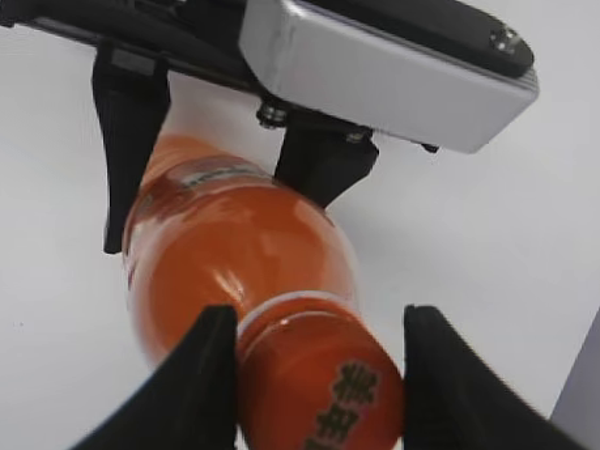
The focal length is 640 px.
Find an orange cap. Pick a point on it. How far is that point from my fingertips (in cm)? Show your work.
Where the fingertips would meet: pixel (323, 359), depth ≈ 12.1 cm
Orange cap: pixel (319, 386), depth ≈ 10.0 cm
Ahead = object depth - fingertip depth = 10.0 - 12.1 = -2.1 cm
Right of the fingertips ≈ 0.0 cm
Down from the fingertips ≈ 0.0 cm
Straight-line distance = √(ahead² + right² + down²) = √((-2.1)² + 0.0² + 0.0²) = 2.1 cm
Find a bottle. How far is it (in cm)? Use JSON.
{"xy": [217, 234], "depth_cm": 14.4}
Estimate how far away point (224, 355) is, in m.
0.102
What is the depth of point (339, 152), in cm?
21.6
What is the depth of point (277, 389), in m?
0.099
